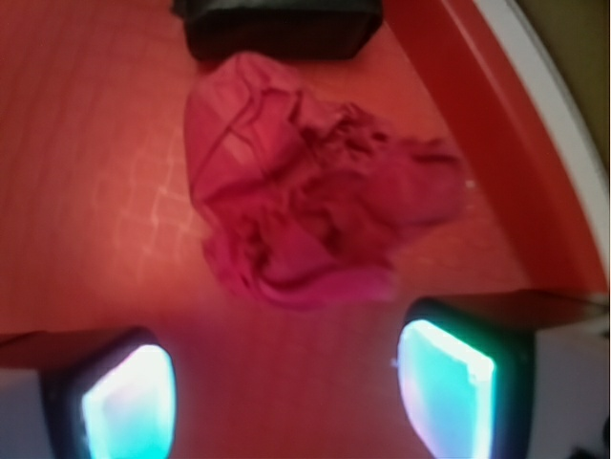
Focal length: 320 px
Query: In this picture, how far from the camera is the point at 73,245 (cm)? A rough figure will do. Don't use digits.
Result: nine centimetres
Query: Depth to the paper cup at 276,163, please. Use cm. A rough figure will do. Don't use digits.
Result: not in the image
